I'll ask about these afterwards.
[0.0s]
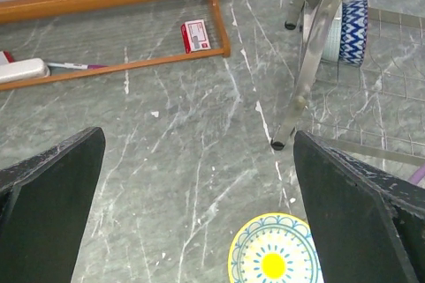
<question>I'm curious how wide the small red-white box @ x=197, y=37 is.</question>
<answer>about 4.6 cm</answer>
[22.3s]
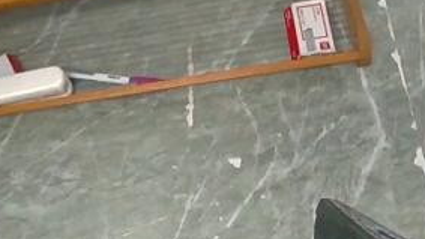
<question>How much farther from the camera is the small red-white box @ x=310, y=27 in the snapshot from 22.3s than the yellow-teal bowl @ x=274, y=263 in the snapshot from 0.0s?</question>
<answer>17.5 cm</answer>
